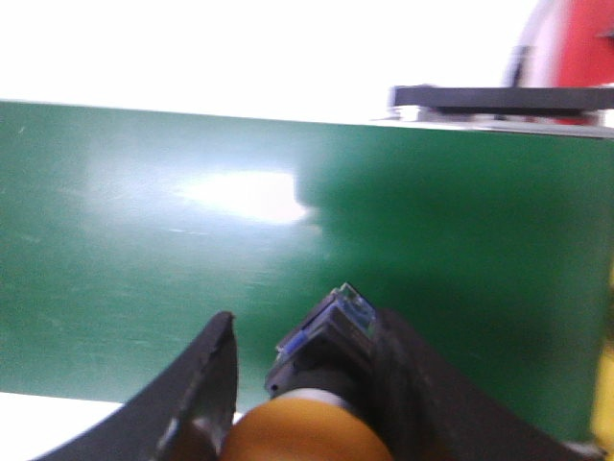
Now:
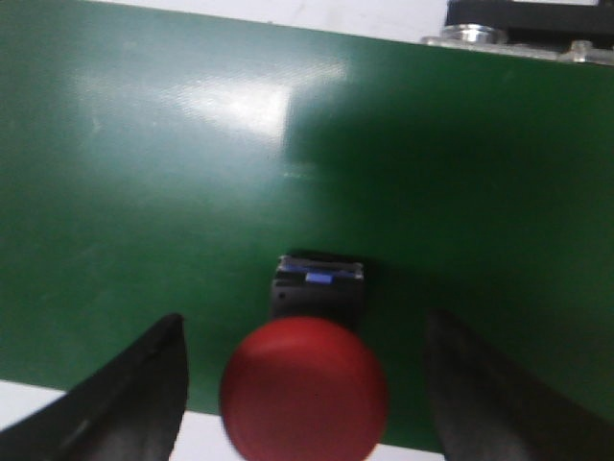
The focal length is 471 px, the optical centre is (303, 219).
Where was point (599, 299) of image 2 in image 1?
[511, 301]
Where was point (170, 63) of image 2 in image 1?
[181, 150]
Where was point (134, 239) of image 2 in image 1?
[158, 280]
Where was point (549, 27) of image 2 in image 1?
[453, 105]
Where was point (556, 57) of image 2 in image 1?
[456, 127]
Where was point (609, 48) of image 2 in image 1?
[498, 116]
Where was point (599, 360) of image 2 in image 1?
[519, 349]
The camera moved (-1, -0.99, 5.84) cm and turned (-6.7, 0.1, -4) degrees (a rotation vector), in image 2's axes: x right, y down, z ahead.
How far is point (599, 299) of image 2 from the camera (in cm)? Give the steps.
Same point in image 1: (511, 301)
Lens distortion: small
Without the rotation = (511, 301) rotated by (6.7, -0.1, 4) degrees = (503, 259)
Shift in x = 503 - 599 = -96 px
Pixels from centre = 503 - 303 = 200 px
Depth = (focal length * move right - pixels from centre * move ahead) / shift = (471 * (-1) - 200 * 5.84) / (-96) = (-471 - 1168) / (-96) = -1639 / (-96) = 17.1 cm
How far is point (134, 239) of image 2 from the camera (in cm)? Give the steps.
Same point in image 1: (158, 280)
Lens distortion: small
Without the rotation = (158, 280) rotated by (6.7, -0.1, 4) degrees = (156, 214)
Shift in y = 214 - 239 = -25 px
Pixels from centre = 214 - 219 = -5 px
Depth = (focal length * move down - pixels from centre * move ahead) / shift = (471 * (-0.99) - (-5) * 5.84) / (-25) = (-466.29 - (-29.2)) / (-25) = -437.09 / (-25) = 17.5 cm
